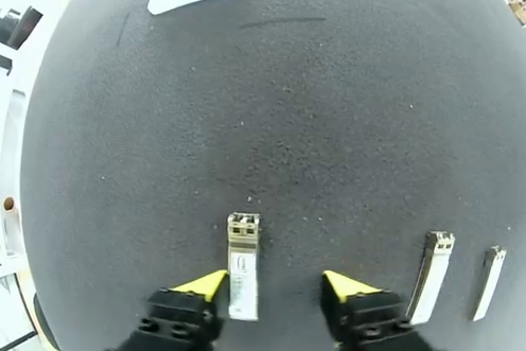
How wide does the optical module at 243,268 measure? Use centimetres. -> approximately 1.4 cm
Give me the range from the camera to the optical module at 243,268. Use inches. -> approximately 4.0 in
